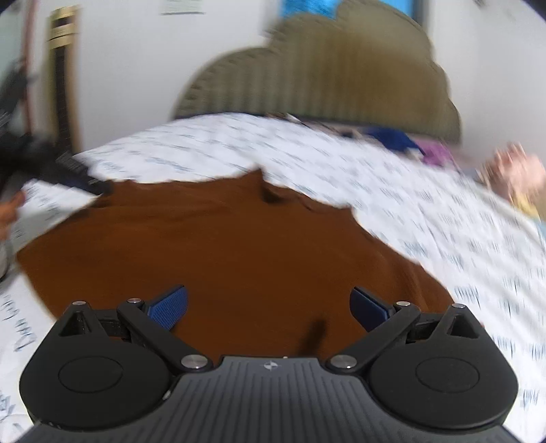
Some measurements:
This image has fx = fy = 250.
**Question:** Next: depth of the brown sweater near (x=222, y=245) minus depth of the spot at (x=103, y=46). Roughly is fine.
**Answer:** Roughly -43 centimeters.

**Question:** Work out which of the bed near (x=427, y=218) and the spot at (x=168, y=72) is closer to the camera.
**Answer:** The bed near (x=427, y=218).

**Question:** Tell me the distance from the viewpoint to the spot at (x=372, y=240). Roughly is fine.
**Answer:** Roughly 29 centimeters.

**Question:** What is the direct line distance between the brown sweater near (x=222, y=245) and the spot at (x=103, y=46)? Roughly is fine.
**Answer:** Roughly 110 centimeters.

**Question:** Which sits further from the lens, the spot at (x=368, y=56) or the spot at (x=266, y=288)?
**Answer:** The spot at (x=368, y=56).

